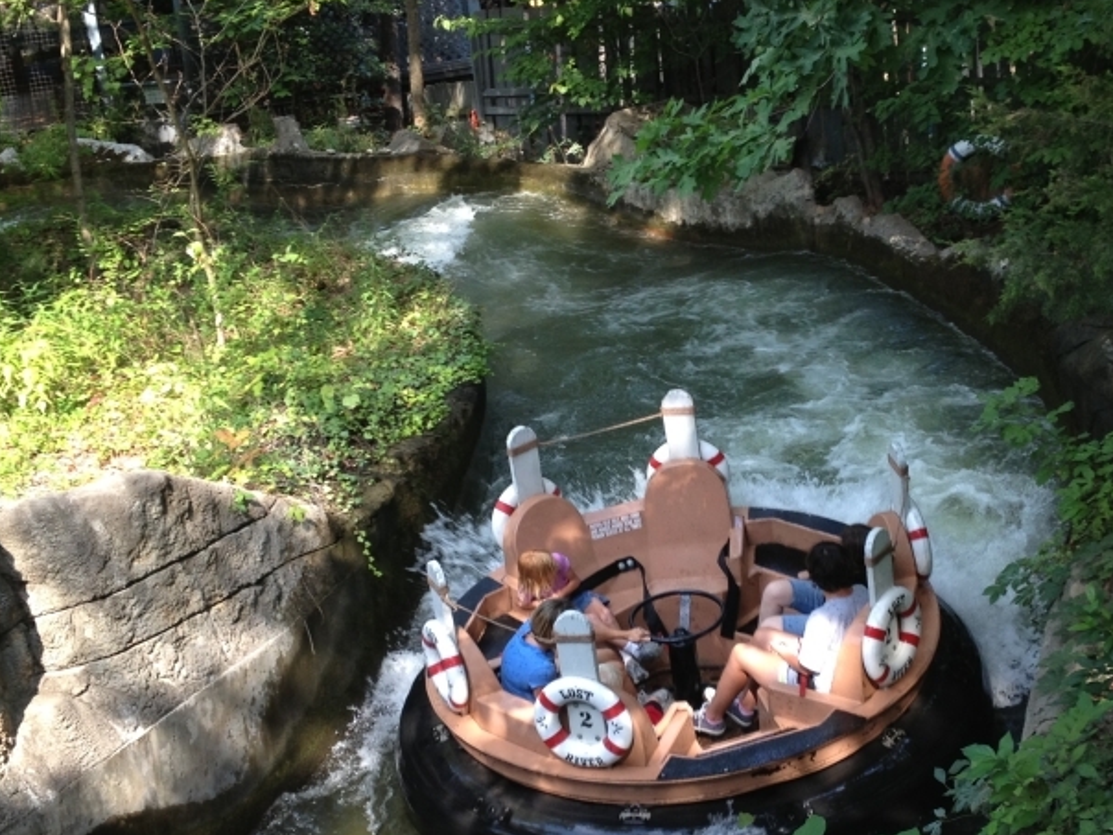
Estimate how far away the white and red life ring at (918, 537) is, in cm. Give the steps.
Opposite edges: (910, 506), (929, 577)
Physical span ≈ 32.3 cm
Apparent span = √((929 - 910)² + (577 - 506)²) = 73 px
Focal length ≈ 1360 px
Depth = focal length × physical span / apparent span = 1360 × 32.3 / 73 = 601.8 cm
